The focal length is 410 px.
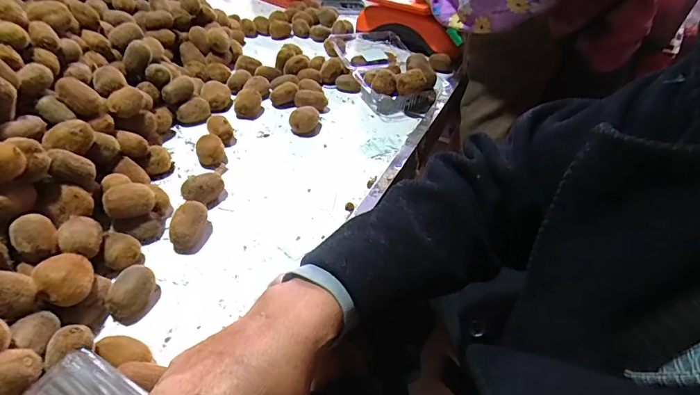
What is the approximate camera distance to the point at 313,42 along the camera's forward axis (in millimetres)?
985

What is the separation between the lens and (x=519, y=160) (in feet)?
1.058

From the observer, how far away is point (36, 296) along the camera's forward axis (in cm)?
38.7

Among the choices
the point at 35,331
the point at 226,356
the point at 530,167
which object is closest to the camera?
the point at 226,356

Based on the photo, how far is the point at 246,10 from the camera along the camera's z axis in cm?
112.6

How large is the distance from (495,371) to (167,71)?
2.187 feet

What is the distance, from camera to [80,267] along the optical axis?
1.376 ft

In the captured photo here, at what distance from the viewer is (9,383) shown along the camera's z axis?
312mm

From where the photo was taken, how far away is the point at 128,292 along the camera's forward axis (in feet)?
1.435

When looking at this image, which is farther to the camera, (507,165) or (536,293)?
(507,165)

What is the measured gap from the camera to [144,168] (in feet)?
1.958

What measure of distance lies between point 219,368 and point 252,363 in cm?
1.9

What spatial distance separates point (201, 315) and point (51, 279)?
0.147 metres

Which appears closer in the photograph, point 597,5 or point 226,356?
point 226,356

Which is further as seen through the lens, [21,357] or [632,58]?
[632,58]

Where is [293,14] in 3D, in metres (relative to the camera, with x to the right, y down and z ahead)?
(-0.145, -0.468, 1.041)

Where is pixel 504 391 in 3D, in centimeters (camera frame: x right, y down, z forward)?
(9.0, 11.3, 23.8)

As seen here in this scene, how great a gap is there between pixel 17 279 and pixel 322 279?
0.993 feet

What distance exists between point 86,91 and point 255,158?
0.248m

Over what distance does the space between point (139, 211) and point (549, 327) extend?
0.464 metres

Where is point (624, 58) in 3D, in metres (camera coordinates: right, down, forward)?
(0.564, -0.286, 0.836)

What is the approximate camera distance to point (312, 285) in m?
0.260

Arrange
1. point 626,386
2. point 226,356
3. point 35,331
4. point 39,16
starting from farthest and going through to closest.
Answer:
point 39,16 → point 35,331 → point 226,356 → point 626,386
